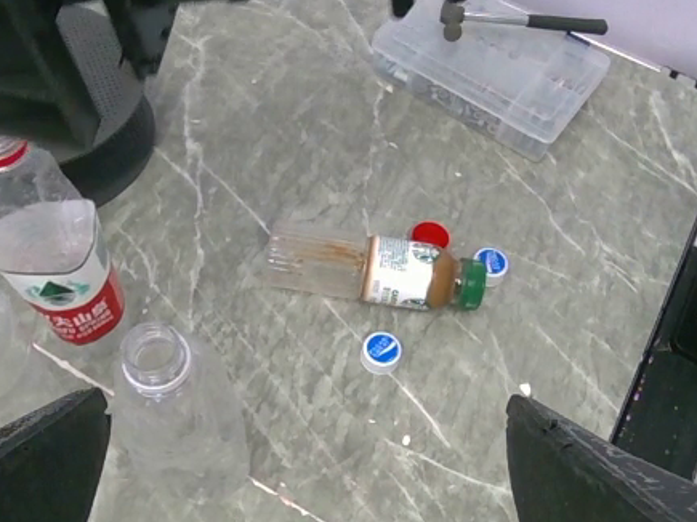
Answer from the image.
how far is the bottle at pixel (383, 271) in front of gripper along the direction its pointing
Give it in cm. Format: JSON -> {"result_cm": 28.6}
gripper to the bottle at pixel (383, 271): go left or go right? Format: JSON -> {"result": "right"}
